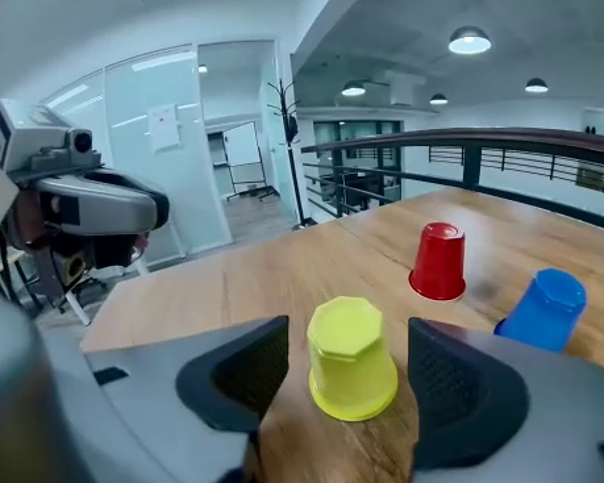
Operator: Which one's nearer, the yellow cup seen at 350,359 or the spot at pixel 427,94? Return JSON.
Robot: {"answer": "yellow cup seen at 350,359"}
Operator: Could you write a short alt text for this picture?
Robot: A robot gripper reaches toward upside-down plastic cups on a wooden table in an office.
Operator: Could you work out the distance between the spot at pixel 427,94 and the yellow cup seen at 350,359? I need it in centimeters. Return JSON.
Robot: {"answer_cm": 667.0}
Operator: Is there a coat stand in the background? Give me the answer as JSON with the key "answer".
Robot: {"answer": "yes"}
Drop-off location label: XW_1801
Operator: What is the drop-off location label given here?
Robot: The drop-off location label is XW_1801.
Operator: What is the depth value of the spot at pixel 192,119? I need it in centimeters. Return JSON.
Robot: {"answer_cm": 186.4}
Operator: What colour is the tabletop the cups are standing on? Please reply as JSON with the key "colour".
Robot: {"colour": "brown"}
